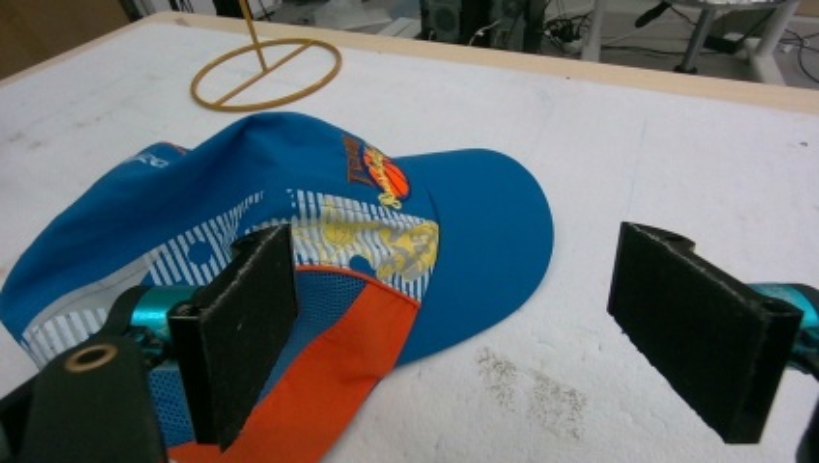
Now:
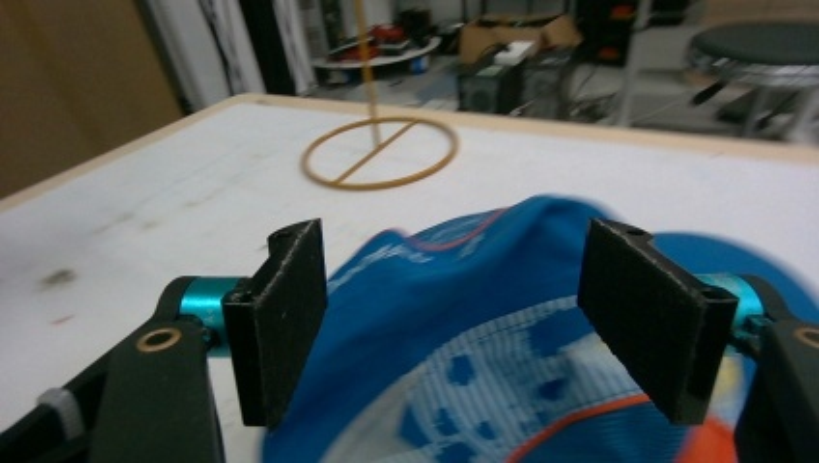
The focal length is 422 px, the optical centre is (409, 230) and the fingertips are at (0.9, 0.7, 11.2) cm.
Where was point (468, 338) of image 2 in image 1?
[203, 230]
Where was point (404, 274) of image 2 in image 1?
[120, 173]
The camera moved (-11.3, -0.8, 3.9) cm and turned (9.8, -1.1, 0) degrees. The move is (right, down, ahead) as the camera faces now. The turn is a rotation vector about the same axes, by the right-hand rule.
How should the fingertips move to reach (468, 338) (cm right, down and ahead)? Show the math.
Same point in image 1: (203, 230)
Lens distortion: small
Without the rotation = (203, 230) rotated by (-9.8, 1.1, 0) degrees = (210, 303)
Parallax in x = 210 - 468 = -258 px
Pixels from centre = 210 - 409 = -199 px
Depth = (focal length * move right - pixels from centre * move ahead) / parallax = (422 * (-11.3) - (-199) * 3.9) / (-258) = (-4768.6 - (-776.1)) / (-258) = -3992.5 / (-258) = 15.5 cm
Right of the camera = (x - centre x) * depth / focal length = (468 - 409) * 15.5 / 422 = 2.2 cm
Down from the camera = (y - centre y) * depth / focal length = (338 - 230) * 15.5 / 422 = 4.0 cm
Offset = (right, down, depth) - fingertips = (2.2, 4.0, 15.5) - (0.9, 0.7, 11.2) = (1.3, 3.3, 4.3) cm
Between the fingers? no
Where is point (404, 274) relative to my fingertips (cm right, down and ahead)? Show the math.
Same point in image 1: (120, 173)
Lens distortion: small
Without the rotation = (120, 173) rotated by (-9.8, 1.1, 0) degrees = (134, 246)
Parallax in x = 134 - 404 = -270 px
Pixels from centre = 134 - 409 = -275 px
Depth = (focal length * move right - pixels from centre * move ahead) / parallax = (422 * (-11.3) - (-275) * 3.9) / (-270) = (-4768.6 - (-1072.5)) / (-270) = -3696.1 / (-270) = 13.7 cm
Right of the camera = (x - centre x) * depth / focal length = (404 - 409) * 13.7 / 422 = -0.2 cm
Down from the camera = (y - centre y) * depth / focal length = (274 - 230) * 13.7 / 422 = 1.4 cm
Offset = (right, down, depth) - fingertips = (-0.2, 1.4, 13.7) - (0.9, 0.7, 11.2) = (-1.1, 0.7, 2.5) cm
Between the fingers? no
